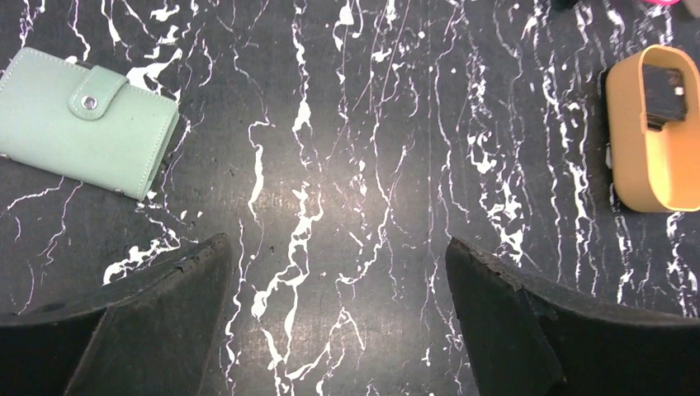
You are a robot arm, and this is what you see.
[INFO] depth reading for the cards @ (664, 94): 41.4cm
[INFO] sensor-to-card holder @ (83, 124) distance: 24.5cm
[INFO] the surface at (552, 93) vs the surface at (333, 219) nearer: the surface at (333, 219)
